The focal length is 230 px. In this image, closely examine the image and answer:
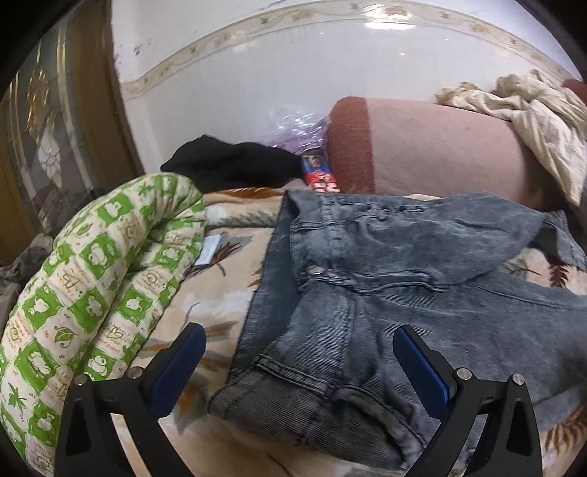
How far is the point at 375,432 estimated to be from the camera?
0.10 meters

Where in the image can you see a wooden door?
(44, 121)

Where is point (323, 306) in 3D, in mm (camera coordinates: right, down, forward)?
(25, 44, 198)

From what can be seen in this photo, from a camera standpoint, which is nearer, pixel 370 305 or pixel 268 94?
pixel 370 305

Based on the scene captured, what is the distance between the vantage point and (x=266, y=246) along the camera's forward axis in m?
0.33

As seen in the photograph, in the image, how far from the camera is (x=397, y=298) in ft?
0.66

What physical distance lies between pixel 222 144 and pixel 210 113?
0.33m

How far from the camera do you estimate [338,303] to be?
19.9 centimetres

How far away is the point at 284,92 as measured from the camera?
59.1 cm

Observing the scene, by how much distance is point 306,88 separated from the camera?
0.57m

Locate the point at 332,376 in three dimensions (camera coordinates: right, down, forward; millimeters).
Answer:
(26, 85, 144)

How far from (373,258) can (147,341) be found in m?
0.29

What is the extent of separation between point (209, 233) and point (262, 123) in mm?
527

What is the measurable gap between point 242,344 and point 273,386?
0.07 meters

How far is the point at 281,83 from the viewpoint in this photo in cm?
57.1

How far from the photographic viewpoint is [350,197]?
36.7 cm

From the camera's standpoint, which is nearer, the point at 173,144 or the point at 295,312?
the point at 295,312

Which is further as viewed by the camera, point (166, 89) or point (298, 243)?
point (166, 89)
